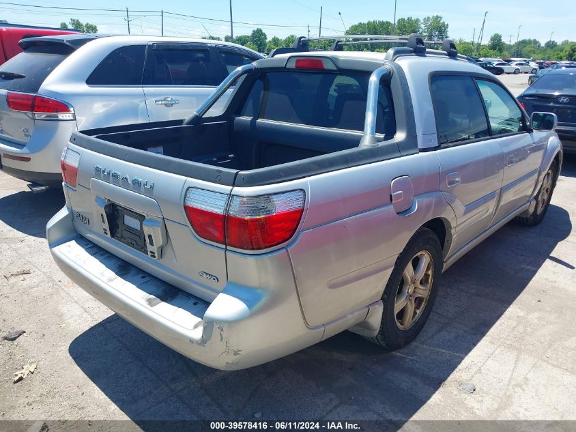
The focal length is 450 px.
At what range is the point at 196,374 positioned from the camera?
2737mm

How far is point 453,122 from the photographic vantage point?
10.5ft

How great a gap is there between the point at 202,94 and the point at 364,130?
3902 millimetres

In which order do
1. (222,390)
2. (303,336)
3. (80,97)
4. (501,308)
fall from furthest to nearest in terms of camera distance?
(80,97) > (501,308) > (222,390) > (303,336)

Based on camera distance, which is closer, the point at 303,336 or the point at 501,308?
the point at 303,336

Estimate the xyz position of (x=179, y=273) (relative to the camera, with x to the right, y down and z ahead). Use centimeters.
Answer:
(-55, 29, 229)

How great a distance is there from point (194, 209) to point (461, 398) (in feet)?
6.07

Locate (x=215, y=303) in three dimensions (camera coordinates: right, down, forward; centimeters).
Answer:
(-32, 38, 198)

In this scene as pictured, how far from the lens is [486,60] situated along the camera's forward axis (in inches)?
2213

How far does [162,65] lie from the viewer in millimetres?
5798

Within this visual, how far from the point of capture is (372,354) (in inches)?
116

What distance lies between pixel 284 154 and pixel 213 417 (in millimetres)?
1927

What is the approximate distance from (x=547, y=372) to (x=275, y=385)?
170 centimetres

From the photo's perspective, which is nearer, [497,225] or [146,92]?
[497,225]

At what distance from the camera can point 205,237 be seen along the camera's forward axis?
206 cm

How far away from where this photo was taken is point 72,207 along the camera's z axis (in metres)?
2.90

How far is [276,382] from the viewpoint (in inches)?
105

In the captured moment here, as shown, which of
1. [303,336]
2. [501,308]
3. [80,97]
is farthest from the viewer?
[80,97]

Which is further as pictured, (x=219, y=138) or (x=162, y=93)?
(x=162, y=93)

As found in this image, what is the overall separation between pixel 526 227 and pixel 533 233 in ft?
0.51

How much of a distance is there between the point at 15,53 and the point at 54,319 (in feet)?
29.8

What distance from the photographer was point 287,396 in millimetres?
2557

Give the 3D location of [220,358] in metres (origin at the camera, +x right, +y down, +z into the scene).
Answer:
(-0.30, 0.64, 2.01)
